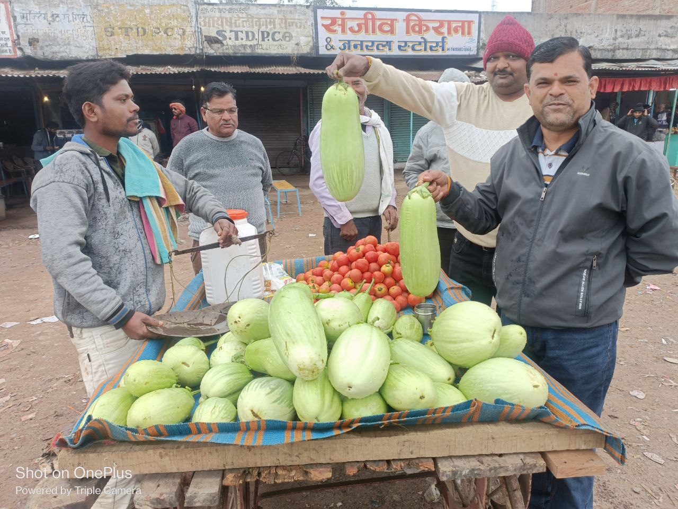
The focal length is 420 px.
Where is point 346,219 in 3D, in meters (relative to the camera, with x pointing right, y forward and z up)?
(0.07, 3.77, 0.32)

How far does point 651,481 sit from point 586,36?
1530 centimetres

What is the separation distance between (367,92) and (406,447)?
196 cm

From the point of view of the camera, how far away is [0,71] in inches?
388

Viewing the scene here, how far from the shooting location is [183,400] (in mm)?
1519

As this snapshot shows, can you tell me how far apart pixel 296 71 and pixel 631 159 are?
10423 mm

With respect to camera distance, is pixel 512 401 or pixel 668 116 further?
pixel 668 116

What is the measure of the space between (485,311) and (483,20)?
1354cm

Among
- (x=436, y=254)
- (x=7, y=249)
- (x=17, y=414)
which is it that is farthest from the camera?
(x=7, y=249)

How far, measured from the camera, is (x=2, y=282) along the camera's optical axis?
6281 mm

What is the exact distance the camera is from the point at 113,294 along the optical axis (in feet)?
6.64

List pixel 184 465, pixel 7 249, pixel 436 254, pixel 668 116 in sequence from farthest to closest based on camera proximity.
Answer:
1. pixel 668 116
2. pixel 7 249
3. pixel 436 254
4. pixel 184 465

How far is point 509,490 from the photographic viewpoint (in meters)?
1.60

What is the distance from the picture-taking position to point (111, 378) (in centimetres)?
192

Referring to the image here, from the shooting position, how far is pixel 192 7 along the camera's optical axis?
425 inches

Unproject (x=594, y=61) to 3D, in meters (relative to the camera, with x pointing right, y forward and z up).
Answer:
(8.37, 13.80, 6.33)

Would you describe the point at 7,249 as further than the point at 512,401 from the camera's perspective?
Yes

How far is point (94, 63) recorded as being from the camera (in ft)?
7.11

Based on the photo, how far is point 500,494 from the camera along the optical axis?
5.80 feet

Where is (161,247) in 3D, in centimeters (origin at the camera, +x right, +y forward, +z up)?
(-99, 234, 4)

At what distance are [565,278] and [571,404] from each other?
0.56 metres

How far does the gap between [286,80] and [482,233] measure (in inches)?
512

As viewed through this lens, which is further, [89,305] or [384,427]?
[89,305]
